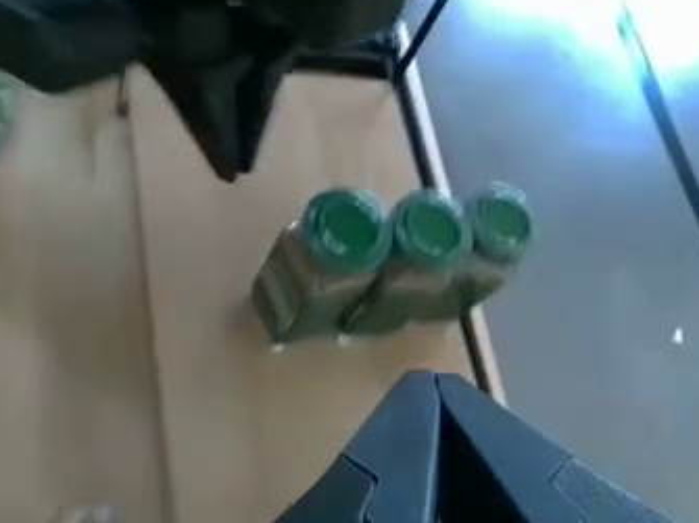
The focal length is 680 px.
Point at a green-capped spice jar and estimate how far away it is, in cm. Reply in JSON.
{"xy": [332, 246], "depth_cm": 31.5}
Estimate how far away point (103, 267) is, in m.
0.422
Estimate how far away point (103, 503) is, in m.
0.368
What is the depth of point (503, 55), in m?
1.924
